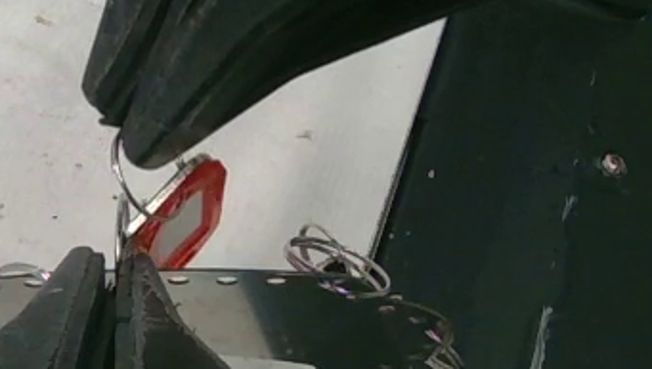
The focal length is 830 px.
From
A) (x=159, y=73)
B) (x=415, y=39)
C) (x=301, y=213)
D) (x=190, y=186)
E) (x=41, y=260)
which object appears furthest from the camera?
(x=415, y=39)

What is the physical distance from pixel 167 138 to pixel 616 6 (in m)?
0.33

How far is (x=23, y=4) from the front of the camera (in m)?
0.32

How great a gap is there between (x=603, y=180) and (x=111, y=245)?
0.20 meters

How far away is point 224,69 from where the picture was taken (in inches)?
4.22

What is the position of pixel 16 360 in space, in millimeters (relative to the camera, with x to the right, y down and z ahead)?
(-34, 20, 87)

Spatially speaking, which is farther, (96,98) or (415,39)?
(415,39)

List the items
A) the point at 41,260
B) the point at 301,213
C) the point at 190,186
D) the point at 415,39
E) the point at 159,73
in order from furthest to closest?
the point at 415,39 > the point at 301,213 > the point at 41,260 > the point at 190,186 > the point at 159,73

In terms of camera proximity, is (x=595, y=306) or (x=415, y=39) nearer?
(x=595, y=306)

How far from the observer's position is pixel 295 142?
1.087ft

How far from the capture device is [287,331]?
177 millimetres

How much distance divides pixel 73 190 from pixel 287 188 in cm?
8.1

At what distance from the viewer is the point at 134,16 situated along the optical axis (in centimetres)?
11.0

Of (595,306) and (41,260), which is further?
(595,306)

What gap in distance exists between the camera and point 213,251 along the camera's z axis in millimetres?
300

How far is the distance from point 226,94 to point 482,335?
225 millimetres

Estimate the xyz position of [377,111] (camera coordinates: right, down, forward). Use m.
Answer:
(0.019, -0.030, 0.349)

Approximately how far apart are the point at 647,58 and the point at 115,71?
13.02 inches

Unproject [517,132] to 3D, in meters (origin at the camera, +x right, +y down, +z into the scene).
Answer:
(0.075, -0.021, 0.363)

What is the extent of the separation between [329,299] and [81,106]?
0.18 m

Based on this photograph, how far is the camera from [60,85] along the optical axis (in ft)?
1.02

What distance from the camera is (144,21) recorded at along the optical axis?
111 millimetres

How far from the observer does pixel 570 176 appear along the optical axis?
1.181ft
